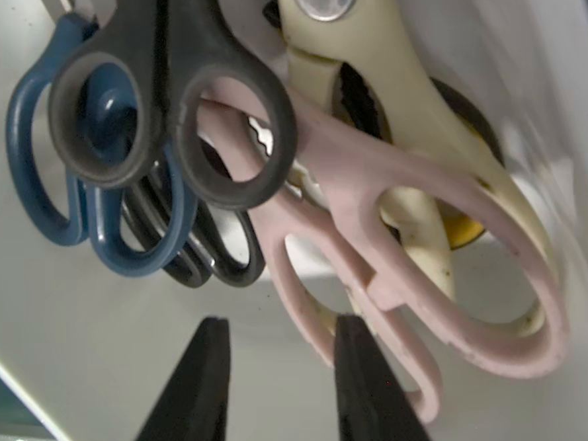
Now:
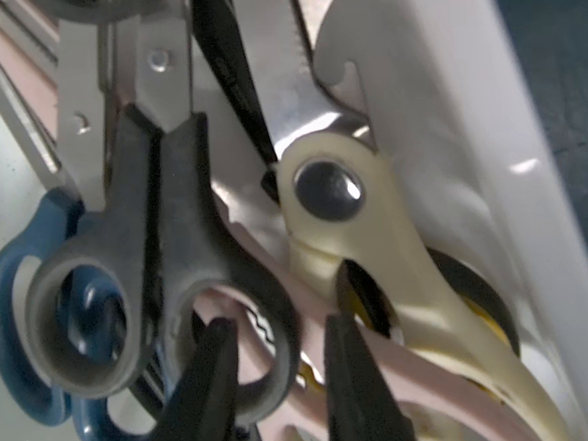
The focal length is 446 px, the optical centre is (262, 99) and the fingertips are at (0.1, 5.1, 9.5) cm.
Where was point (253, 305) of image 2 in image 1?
[253, 102]
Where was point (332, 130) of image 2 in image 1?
out of view
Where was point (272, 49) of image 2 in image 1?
out of view
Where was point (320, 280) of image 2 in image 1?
[317, 91]
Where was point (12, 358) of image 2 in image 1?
[31, 185]
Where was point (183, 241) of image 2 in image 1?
[188, 29]
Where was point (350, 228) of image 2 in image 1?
[346, 26]
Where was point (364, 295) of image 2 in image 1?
[356, 115]
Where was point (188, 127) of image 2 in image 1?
out of view
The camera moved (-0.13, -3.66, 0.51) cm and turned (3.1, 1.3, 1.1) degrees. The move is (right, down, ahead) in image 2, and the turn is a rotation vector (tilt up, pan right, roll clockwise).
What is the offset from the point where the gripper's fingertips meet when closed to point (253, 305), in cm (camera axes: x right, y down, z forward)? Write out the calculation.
Same point in image 1: (253, 102)
Lens distortion: small
Corrected for the turn = (253, 102) rotated by (-3.1, -1.3, -1.1) degrees = (243, 126)
Parallax in y = 126 - 305 = -179 px
Pixels from centre = 126 - 99 = 27 px
Depth = (focal length * move down - pixels from centre * move ahead) / parallax = (446 * (-3.66) - 27 * 0.51) / (-179) = (-1632.36 - 13.77) / (-179) = -1646.13 / (-179) = 9.2 cm
Right of the camera ~ -0.2 cm
Down from the camera ~ 4.0 cm
Offset = (right, down, depth) - fingertips = (-0.2, 4.0, 9.2) - (0.1, 5.1, 9.5) = (-0.3, -1.1, -0.3) cm
Between the fingers? maybe
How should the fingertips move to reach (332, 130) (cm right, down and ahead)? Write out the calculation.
Same point in image 1: out of view, so can't triangulate
Estimated depth ~ 9.2 cm
Right of the camera = (x - centre x) * depth / focal length = (332 - 262) * 9.2 / 446 = 1.4 cm
Down from the camera = (y - centre y) * depth / focal length = (130 - 99) * 9.2 / 446 = 0.6 cm
Offset = (right, down, depth) - fingertips = (1.4, 0.6, 9.2) - (0.1, 5.1, 9.5) = (1.3, -4.5, -0.3) cm
Between the fingers? no
